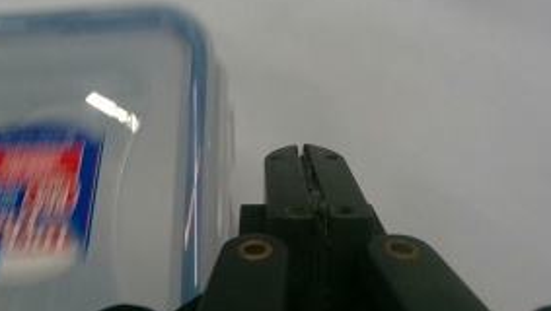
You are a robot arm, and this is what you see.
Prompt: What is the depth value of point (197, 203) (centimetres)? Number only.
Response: 15.3

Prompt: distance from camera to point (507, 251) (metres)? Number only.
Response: 0.147

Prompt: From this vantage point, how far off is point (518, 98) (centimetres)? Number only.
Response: 17.0

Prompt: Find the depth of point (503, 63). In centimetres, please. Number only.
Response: 17.6

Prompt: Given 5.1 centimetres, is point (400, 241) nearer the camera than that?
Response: No

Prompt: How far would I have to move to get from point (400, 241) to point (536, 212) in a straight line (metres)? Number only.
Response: 0.105

